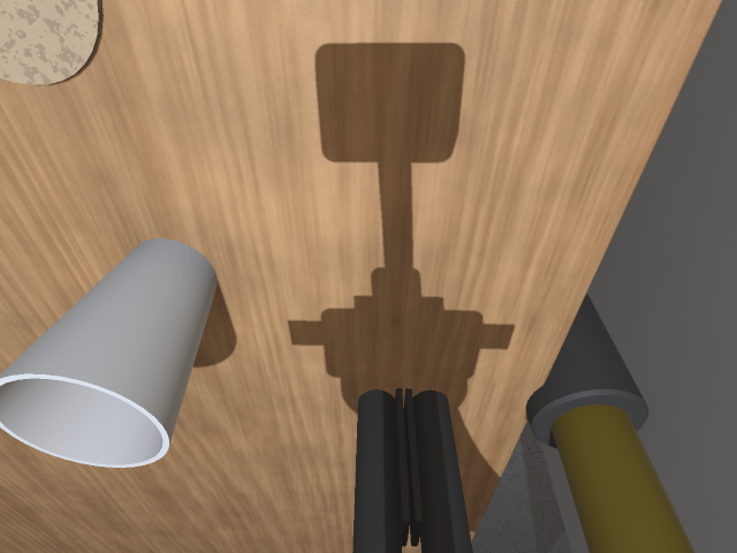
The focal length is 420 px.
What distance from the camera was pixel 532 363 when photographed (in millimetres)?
324

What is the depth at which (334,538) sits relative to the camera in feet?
1.916

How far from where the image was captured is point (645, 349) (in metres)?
0.585

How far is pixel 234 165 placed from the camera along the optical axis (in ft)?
0.742

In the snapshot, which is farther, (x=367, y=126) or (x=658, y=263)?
(x=658, y=263)

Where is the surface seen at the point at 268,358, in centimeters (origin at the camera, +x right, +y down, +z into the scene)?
(-7.9, 6.5, 33.2)

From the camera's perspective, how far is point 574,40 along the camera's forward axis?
0.598 ft

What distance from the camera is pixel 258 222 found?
0.250m

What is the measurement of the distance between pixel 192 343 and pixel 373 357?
5.58 inches

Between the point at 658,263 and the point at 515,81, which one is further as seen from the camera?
the point at 658,263

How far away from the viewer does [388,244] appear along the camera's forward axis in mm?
256

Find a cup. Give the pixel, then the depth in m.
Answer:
(116, 356), 0.184 m

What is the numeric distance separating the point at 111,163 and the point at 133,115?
0.110 ft

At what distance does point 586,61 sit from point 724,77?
0.421 meters

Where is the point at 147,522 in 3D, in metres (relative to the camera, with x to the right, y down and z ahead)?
(-0.301, 0.335, 0.571)

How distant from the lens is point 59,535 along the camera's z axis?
0.618m

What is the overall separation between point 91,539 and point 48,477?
21.1 centimetres

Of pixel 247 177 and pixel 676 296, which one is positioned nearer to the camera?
pixel 247 177
